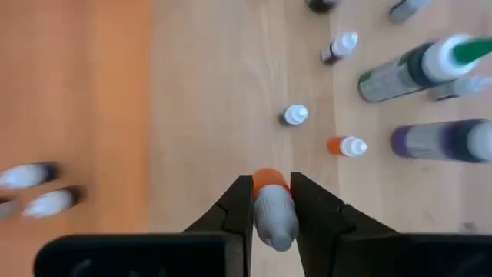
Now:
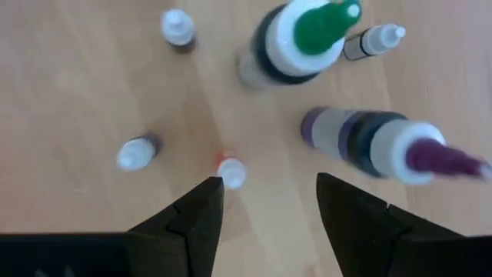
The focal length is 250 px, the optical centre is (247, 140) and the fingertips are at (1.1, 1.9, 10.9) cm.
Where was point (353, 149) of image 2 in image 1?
[456, 143]
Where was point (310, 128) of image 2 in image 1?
[402, 137]
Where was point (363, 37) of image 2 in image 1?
[453, 83]
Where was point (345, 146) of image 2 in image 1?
[447, 141]
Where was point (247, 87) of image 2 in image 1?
[363, 99]
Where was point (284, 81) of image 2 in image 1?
[422, 85]
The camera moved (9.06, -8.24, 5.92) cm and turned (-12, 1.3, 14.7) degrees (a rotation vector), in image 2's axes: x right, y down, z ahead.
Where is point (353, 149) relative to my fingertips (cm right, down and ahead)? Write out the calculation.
Match in image 1: (456, 143)
Lens distortion: small
Corrected for the turn = (456, 143) rotated by (12, -1.3, -14.7) degrees = (442, 37)
Parallax in y = 37 - 149 = -112 px
Pixels from centre = 37 - 140 = -103 px
Depth = (focal length * move down - pixels from centre * move ahead) / parallax = (250 * (-8.24) - (-103) * 5.92) / (-112) = (-2060 - (-609.76)) / (-112) = -1450.24 / (-112) = 12.9 cm
Right of the camera = (x - centre x) * depth / focal length = (353 - 247) * 12.9 / 250 = 5.5 cm
Down from the camera = (y - centre y) * depth / focal length = (149 - 140) * 12.9 / 250 = 0.5 cm
Offset = (right, down, depth) - fingertips = (5.5, 0.5, 12.9) - (1.1, 1.9, 10.9) = (4.4, -1.4, 2.0) cm
If I closed now, would that point be between the fingertips? no
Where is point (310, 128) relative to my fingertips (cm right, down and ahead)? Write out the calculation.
Match in image 1: (402, 137)
Lens distortion: small
Corrected for the turn = (402, 137) rotated by (12, -1.3, -14.7) degrees = (388, 44)
Parallax in y = 44 - 128 = -84 px
Pixels from centre = 44 - 140 = -96 px
Depth = (focal length * move down - pixels from centre * move ahead) / parallax = (250 * (-8.24) - (-96) * 5.92) / (-84) = (-2060 - (-568.32)) / (-84) = -1491.68 / (-84) = 17.8 cm
Right of the camera = (x - centre x) * depth / focal length = (310 - 247) * 17.8 / 250 = 4.5 cm
Down from the camera = (y - centre y) * depth / focal length = (128 - 140) * 17.8 / 250 = -0.9 cm
Offset = (right, down, depth) - fingertips = (4.5, -0.9, 17.8) - (1.1, 1.9, 10.9) = (3.4, -2.8, 6.9) cm
If I closed now, would that point be between the fingertips? no
